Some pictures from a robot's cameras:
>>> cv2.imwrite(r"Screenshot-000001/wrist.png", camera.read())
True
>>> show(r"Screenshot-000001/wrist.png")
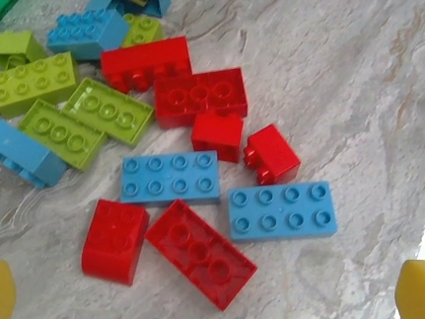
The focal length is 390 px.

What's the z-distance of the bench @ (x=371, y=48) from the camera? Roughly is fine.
12 inches.
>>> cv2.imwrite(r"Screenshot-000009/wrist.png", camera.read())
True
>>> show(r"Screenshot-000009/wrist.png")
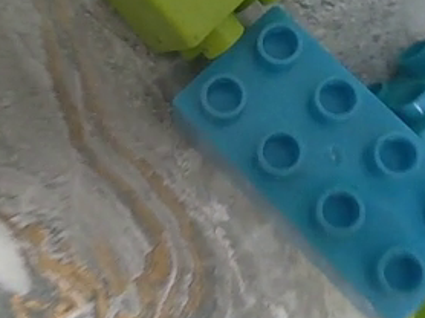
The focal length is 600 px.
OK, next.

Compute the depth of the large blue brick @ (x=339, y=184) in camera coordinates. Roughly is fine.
5 inches.
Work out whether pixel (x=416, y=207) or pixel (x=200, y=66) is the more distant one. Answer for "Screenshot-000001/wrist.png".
Pixel (x=200, y=66).
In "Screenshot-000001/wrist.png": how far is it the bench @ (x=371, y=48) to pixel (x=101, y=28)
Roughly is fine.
8 inches.
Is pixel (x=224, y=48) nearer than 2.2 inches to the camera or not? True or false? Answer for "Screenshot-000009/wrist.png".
False.
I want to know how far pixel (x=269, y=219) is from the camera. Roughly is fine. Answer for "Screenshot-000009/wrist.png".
6 inches.
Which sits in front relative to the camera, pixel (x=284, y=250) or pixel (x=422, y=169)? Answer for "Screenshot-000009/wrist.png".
Pixel (x=422, y=169).
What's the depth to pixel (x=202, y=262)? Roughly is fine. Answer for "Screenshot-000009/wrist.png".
6 inches.
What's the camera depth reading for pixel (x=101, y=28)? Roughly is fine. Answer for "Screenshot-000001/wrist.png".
11 inches.
